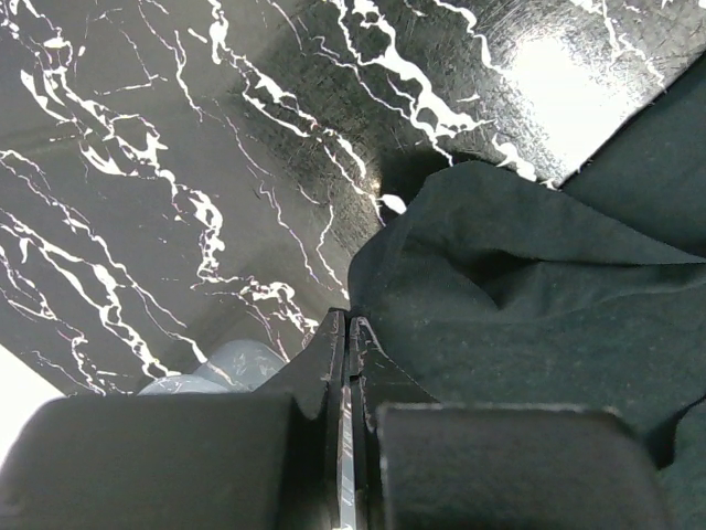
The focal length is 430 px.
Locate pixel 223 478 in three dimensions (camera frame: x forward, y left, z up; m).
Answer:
(0.030, 0.009, -0.015)

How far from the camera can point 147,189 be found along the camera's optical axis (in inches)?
11.13

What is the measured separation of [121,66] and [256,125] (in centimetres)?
8.6

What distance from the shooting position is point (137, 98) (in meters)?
0.257

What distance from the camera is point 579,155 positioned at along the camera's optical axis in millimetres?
234

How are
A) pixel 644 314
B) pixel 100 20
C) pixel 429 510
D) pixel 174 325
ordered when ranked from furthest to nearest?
pixel 174 325 → pixel 644 314 → pixel 100 20 → pixel 429 510

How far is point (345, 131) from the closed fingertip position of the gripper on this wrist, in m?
0.139

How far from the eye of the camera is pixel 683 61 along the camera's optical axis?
20.8cm

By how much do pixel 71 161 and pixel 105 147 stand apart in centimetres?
3.0

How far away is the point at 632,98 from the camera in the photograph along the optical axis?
21.8 cm

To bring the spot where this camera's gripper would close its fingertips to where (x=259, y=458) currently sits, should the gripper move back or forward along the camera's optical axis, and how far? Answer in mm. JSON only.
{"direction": "back", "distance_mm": 117}

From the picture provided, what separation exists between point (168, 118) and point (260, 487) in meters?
0.273

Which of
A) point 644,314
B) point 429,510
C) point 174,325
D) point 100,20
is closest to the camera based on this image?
point 429,510

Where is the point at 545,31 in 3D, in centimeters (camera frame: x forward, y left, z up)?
(21.1, -9.5, 11.8)

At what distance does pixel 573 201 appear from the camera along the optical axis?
243 millimetres

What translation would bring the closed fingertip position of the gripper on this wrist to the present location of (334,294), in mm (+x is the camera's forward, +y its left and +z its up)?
(147, 12, 2)

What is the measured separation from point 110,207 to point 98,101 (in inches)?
2.72

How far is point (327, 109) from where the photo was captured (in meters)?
0.244

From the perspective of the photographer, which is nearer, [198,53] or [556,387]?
[198,53]

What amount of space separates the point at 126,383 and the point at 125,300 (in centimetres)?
8.6

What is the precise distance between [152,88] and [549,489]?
28.7 cm

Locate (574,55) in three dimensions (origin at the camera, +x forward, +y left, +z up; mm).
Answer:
(214, -110, 107)

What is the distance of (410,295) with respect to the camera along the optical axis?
0.285 metres

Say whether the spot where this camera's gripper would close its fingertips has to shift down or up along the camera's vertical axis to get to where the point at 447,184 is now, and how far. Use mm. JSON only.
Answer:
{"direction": "up", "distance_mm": 68}

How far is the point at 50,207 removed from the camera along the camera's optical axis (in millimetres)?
300

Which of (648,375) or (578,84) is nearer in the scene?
(578,84)

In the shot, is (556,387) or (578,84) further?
(556,387)
